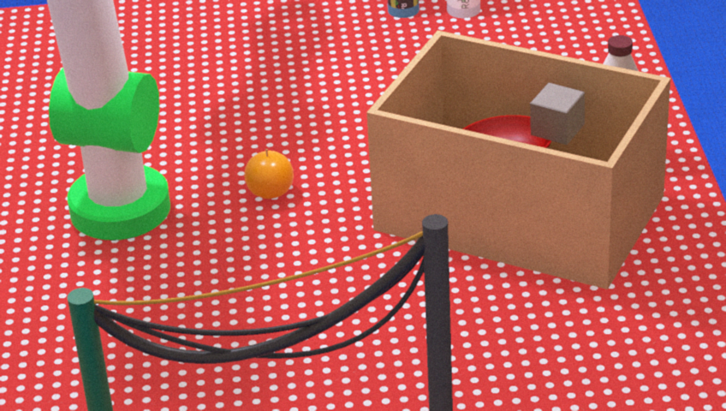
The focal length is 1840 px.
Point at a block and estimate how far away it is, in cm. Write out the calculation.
Position in the image: (557, 113)
Opposite edges: (550, 139), (564, 86)
Span in pixels = √((564 − 550)² + (139 − 86)²) = 55 px
Physical span ≈ 6.5 cm
Depth = focal length × physical span / span in pixels = 1840 × 6.5 / 55 = 217.5 cm
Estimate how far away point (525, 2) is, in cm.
266.4
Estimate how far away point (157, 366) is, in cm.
204.6
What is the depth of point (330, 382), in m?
2.01
